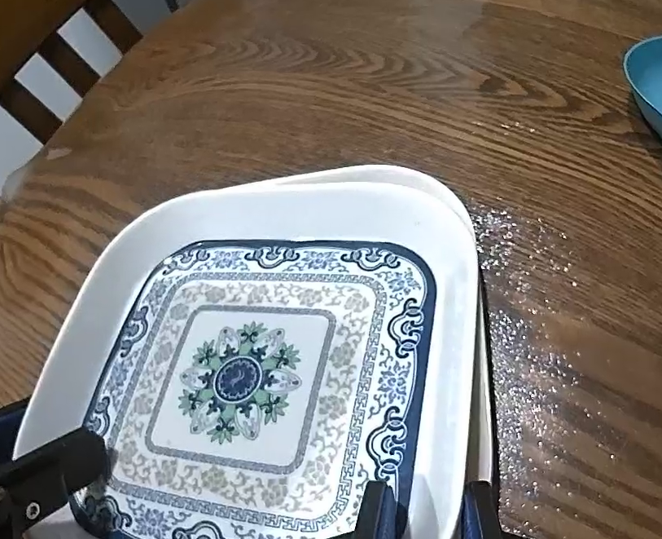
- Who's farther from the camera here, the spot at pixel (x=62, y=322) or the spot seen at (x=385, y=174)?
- I'd go with the spot at pixel (x=62, y=322).
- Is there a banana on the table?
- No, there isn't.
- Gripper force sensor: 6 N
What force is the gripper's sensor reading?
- The gripper's force sensor reads 6 N.
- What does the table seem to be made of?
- The table seems to be made of wood.
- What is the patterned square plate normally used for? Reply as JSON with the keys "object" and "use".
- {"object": "patterned square plate", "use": "serving or holding food"}
